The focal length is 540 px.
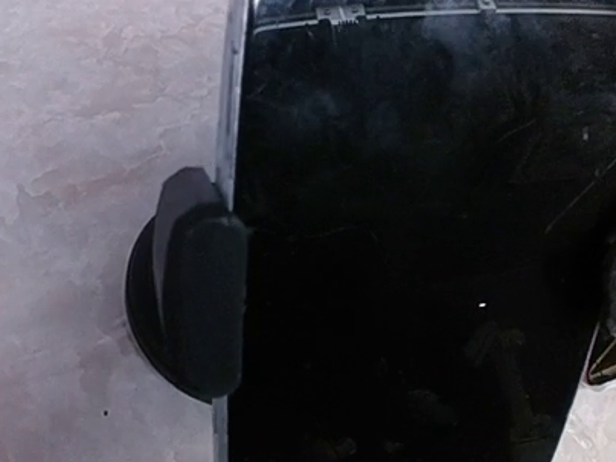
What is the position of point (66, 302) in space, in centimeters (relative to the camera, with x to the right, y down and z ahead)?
(-10.7, 3.0, 22.2)

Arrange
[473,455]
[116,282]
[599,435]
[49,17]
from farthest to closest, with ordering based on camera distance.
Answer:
[49,17]
[599,435]
[116,282]
[473,455]

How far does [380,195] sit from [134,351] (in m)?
0.184

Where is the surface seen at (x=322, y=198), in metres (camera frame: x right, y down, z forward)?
(0.002, -0.004, 0.065)

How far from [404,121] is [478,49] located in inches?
0.55

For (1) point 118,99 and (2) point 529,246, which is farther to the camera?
(1) point 118,99

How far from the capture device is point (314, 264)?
0.220 ft

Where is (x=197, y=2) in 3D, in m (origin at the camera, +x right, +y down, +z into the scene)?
(-0.080, -0.163, 0.357)

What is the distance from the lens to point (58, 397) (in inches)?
7.87

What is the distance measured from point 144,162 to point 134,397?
123 millimetres

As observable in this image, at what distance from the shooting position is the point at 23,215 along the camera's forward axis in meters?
0.237

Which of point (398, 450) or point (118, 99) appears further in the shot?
point (118, 99)

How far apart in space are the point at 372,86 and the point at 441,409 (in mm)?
50

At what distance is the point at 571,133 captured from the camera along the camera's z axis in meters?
0.072

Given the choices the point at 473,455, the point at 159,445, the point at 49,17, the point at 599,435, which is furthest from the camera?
the point at 49,17

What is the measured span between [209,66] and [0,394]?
22.5 centimetres

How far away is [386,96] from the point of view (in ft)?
0.208

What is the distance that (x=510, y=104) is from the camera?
6.8 cm

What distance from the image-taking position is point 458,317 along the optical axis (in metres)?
0.075

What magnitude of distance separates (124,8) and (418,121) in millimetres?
333

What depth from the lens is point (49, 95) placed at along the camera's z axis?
0.911 ft

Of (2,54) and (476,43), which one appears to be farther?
(2,54)

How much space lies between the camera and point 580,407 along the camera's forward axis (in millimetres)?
271
